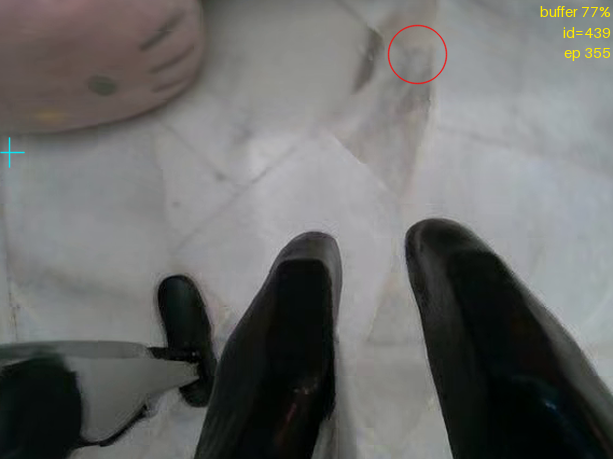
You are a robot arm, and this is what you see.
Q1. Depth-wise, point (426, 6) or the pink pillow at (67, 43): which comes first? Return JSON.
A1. {"value": "pink pillow at (67, 43)"}

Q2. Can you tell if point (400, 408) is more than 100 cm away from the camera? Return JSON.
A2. {"value": false}

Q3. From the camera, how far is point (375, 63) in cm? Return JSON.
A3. {"value_cm": 65.8}

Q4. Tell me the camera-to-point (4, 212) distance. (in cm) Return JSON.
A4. {"value_cm": 68.2}

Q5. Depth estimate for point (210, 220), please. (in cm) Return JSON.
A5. {"value_cm": 67.4}

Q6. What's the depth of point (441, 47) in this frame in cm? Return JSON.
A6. {"value_cm": 65.1}

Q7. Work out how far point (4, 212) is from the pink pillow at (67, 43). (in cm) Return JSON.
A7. {"value_cm": 35.5}

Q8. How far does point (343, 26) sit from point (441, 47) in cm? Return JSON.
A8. {"value_cm": 15.2}

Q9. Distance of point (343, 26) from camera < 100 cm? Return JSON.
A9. {"value": true}

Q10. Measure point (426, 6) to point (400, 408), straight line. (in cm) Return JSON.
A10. {"value_cm": 60.3}

